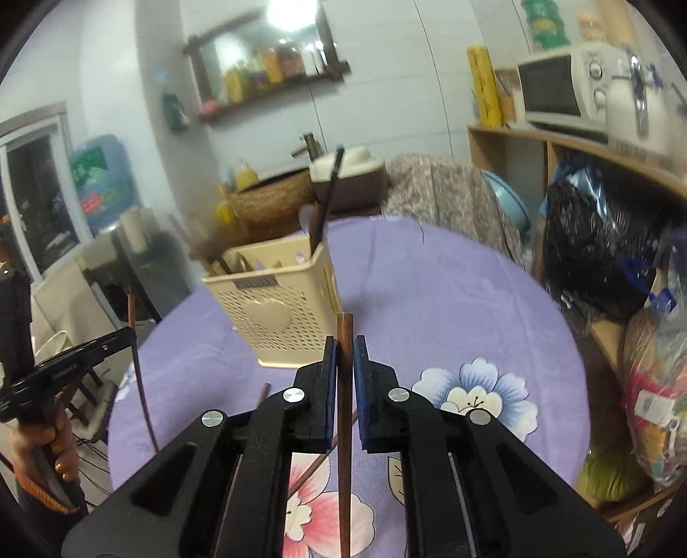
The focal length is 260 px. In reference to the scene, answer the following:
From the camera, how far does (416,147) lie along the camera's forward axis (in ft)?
3.61

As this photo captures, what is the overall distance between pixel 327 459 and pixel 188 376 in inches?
10.68

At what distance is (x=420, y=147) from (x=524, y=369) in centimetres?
113.0

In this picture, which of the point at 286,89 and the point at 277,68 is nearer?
the point at 277,68

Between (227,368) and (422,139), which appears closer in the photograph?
(227,368)

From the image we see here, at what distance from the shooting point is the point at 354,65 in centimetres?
90.6

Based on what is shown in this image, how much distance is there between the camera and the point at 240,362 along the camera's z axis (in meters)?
0.36

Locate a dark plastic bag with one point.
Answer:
[601,249]

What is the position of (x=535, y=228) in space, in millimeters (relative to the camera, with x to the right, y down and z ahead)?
(791, -199, 872)

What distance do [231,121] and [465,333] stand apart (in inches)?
53.08

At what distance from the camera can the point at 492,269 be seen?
39.0 cm

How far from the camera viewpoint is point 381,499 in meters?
0.17

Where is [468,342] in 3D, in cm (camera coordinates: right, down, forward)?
(15.3, 8.0, 29.2)

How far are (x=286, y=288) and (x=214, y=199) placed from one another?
1158 mm

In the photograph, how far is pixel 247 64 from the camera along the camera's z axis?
0.86 metres

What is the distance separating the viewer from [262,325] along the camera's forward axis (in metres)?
0.29

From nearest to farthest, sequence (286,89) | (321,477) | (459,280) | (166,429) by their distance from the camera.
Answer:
(321,477) < (166,429) < (459,280) < (286,89)

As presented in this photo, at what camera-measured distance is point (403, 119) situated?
3.389 ft
